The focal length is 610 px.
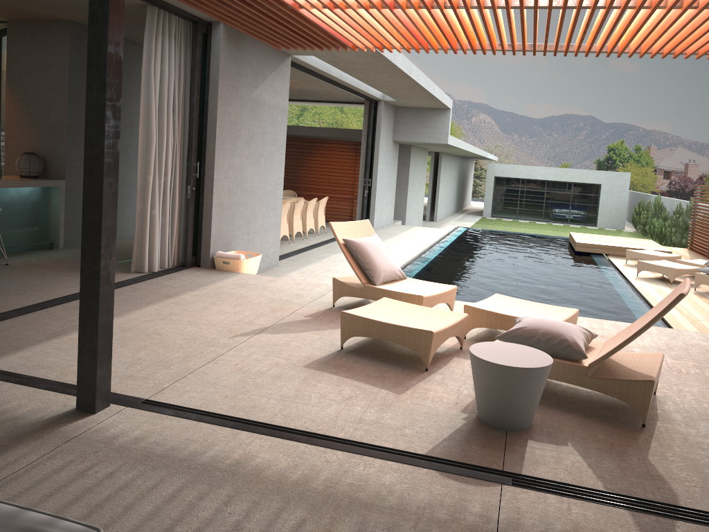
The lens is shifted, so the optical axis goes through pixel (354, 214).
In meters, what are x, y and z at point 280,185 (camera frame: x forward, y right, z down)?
(9.42, -1.14, -0.45)

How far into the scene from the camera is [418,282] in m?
6.11

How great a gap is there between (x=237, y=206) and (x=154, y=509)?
5843mm

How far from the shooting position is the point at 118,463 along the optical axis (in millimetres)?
2751

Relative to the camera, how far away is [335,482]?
272 cm

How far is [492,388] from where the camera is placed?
3.41 m

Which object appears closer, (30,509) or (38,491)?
(30,509)

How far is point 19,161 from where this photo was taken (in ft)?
25.5

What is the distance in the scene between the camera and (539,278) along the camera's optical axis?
33.6ft

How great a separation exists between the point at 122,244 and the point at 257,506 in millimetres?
6956

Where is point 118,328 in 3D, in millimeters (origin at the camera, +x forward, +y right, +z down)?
(4815, -1855, 897)

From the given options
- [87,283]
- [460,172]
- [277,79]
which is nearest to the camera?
[87,283]

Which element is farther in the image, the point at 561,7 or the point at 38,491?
the point at 561,7

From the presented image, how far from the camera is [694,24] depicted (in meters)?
5.28

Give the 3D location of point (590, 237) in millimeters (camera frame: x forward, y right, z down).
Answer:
(15221, 5882, 580)

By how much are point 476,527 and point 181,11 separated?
19.8 feet

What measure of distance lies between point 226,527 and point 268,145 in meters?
6.93

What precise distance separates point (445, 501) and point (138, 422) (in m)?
1.61

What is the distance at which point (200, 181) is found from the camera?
755cm

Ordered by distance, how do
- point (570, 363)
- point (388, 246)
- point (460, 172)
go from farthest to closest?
point (460, 172), point (388, 246), point (570, 363)

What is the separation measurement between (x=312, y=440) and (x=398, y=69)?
7.81 meters

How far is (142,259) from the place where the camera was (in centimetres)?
685
